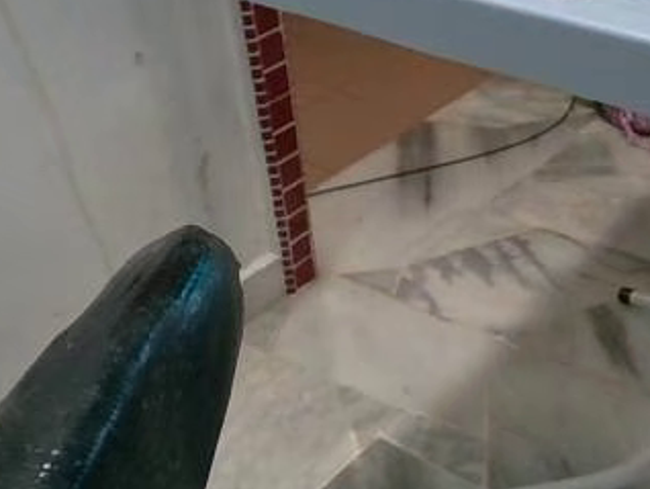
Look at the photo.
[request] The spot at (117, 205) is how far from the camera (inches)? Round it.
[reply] 43 in
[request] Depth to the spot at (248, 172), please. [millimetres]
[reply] 1236 mm
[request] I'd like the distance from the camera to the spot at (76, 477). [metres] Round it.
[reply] 0.06 m
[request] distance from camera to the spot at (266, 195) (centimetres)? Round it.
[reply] 126 cm
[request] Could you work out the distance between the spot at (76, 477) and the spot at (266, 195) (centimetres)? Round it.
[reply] 120 cm
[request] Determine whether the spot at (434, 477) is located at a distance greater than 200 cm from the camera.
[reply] no
